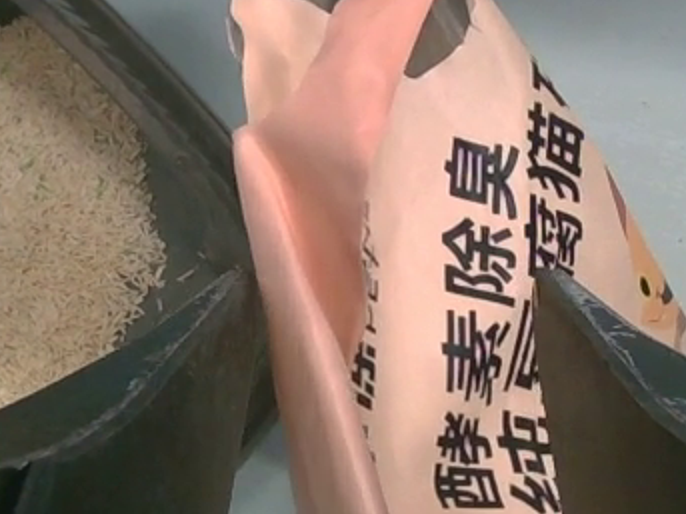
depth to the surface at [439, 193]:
214 mm.
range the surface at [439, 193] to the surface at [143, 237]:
290 mm.
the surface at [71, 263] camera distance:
471 mm.
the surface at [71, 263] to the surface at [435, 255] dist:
321 mm.
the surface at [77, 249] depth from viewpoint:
473 mm.
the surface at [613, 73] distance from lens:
412 mm.
